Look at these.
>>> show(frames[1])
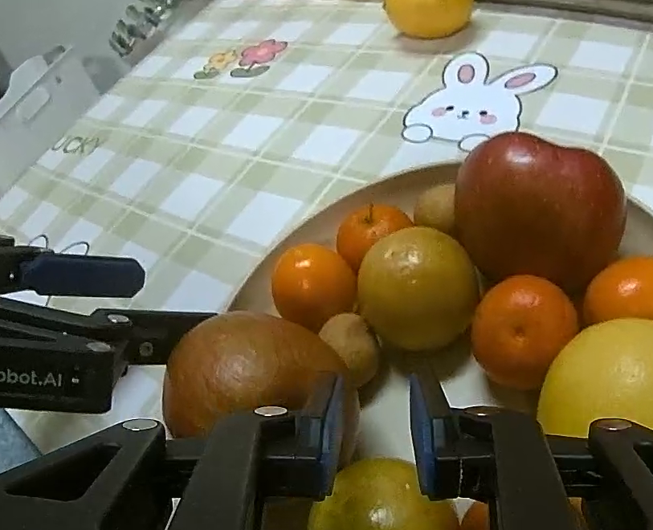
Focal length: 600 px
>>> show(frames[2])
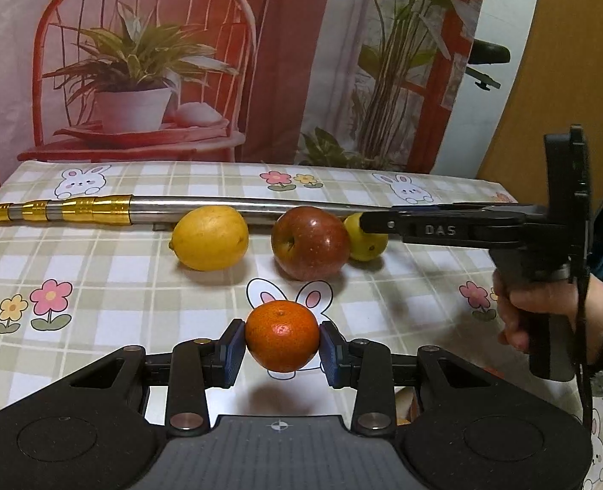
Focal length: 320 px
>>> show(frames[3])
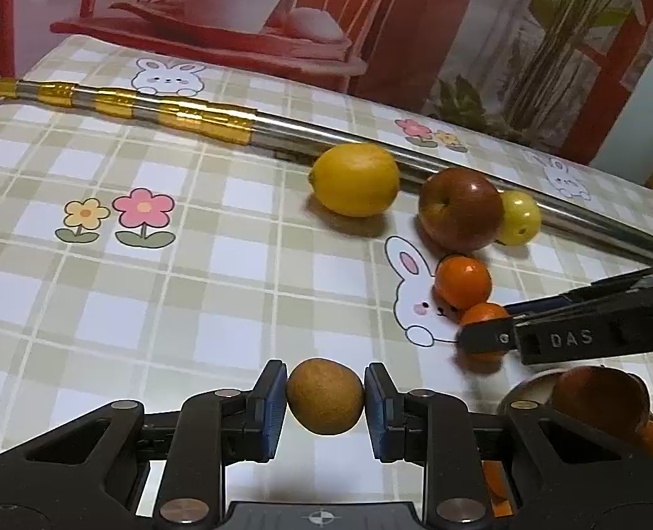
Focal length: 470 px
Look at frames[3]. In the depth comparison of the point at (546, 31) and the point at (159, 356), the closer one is the point at (159, 356).
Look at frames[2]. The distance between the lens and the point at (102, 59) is 39 cm.
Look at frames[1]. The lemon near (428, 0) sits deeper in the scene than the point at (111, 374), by 21 cm.
